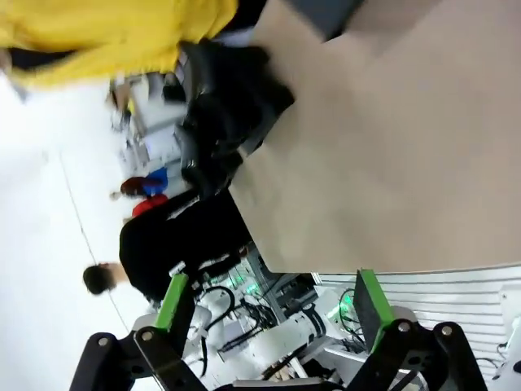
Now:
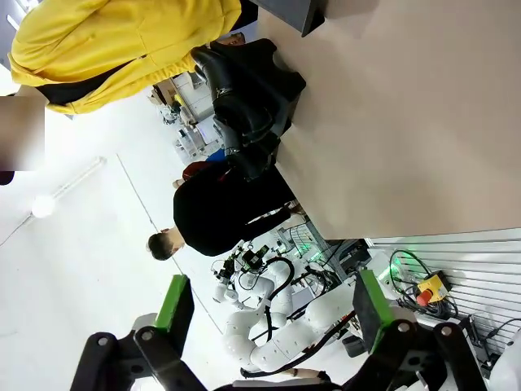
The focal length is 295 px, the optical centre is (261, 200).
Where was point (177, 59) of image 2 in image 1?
[156, 52]
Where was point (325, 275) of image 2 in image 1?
[259, 310]
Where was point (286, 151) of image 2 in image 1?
[246, 173]
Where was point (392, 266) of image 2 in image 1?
[342, 305]
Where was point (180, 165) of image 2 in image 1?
[119, 178]
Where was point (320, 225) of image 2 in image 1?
[268, 255]
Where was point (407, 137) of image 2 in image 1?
[405, 166]
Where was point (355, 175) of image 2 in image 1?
[328, 204]
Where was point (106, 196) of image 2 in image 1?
[41, 196]
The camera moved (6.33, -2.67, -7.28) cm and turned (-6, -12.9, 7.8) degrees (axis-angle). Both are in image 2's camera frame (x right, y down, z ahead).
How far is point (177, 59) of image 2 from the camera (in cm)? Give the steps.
Match in image 1: (156, 52)
Lens distortion: too large to triangulate
Depth by eye ≈ 75.2 cm
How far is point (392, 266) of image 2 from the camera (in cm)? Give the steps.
Match in image 1: (342, 305)
Lens distortion: too large to triangulate
Depth by eye ≈ 99.5 cm
